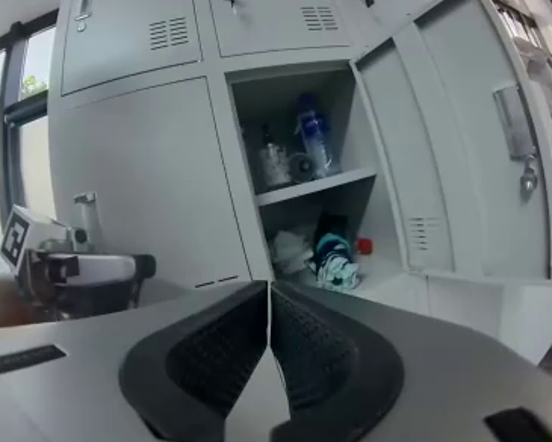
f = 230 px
camera to the shelf near (315, 183) distance pls
Use a full sentence.
The camera's distance to the shelf near (315, 183) comes out to 416 millimetres.
camera to the umbrella near (331, 261) distance pls
Use a full sentence.
The camera's distance to the umbrella near (331, 261) comes out to 420 millimetres.
camera to point (366, 211) distance pls
Use a full sentence.
The camera's distance to point (366, 211) comes out to 514 millimetres.
camera to point (254, 276) distance pls
Use a full sentence.
The camera's distance to point (254, 276) comes out to 358 millimetres.
